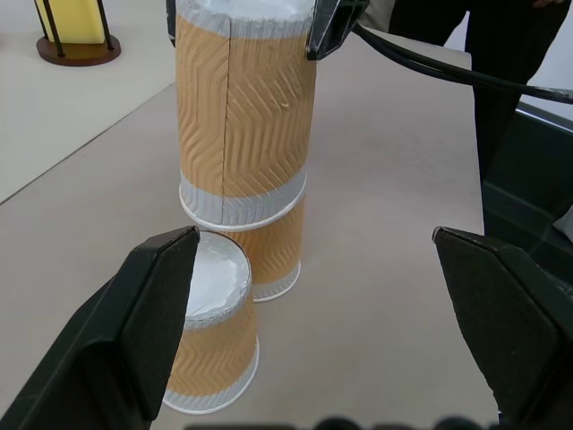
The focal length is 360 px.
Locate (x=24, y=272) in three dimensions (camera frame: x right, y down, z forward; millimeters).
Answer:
(-182, 39, 241)

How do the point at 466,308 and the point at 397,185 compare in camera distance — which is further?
the point at 397,185

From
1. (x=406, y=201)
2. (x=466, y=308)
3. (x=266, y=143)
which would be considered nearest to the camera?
(x=466, y=308)

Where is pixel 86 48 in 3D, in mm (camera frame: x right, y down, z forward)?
(-269, -227, 466)

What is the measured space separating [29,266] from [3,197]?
0.274 ft

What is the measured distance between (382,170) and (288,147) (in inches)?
9.28

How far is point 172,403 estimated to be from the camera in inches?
7.55

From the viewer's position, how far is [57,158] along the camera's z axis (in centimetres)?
32.8

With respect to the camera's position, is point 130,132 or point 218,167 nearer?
point 218,167

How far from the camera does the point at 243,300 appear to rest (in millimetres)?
157

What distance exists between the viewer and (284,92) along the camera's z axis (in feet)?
0.45

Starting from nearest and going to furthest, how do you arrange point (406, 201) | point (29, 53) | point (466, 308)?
point (466, 308) < point (406, 201) < point (29, 53)

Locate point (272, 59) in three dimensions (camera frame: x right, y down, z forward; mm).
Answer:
(-5, -56, 125)

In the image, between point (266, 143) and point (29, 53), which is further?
point (29, 53)

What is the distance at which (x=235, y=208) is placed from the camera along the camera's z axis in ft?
0.56

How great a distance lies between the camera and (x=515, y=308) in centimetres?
6.9

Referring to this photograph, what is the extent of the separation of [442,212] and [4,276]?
0.36m

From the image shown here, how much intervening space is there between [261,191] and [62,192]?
223mm

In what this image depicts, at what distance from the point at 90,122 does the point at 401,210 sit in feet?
1.10

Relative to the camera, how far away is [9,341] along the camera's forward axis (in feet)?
0.69

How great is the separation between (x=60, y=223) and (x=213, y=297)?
0.19 meters

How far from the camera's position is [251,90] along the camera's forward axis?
134mm

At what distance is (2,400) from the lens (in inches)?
7.39
